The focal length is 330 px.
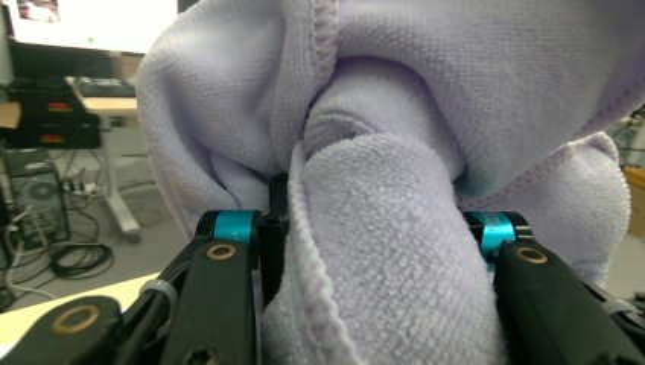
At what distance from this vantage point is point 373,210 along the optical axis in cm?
6.3

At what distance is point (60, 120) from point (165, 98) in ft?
9.13

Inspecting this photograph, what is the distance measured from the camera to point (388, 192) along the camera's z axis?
0.07 meters

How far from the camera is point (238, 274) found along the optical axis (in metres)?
0.07

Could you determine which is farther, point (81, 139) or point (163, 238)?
point (81, 139)

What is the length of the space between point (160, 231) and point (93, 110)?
671 mm

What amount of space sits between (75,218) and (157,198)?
411 millimetres

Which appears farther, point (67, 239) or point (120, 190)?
point (120, 190)

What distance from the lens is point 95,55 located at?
160.3 centimetres

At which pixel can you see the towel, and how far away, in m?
(396, 175), 0.067 m

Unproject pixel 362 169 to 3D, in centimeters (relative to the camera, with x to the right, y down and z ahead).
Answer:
(0.9, -0.2, 6.8)

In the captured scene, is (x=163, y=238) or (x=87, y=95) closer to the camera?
(x=87, y=95)

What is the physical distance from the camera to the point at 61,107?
7.245 ft

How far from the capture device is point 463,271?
60mm

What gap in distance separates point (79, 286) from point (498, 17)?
1.57 meters

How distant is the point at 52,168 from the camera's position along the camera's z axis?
53.94 inches

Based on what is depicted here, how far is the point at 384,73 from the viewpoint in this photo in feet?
0.26

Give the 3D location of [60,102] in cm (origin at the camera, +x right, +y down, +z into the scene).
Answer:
(-175.7, -52.9, 219.6)
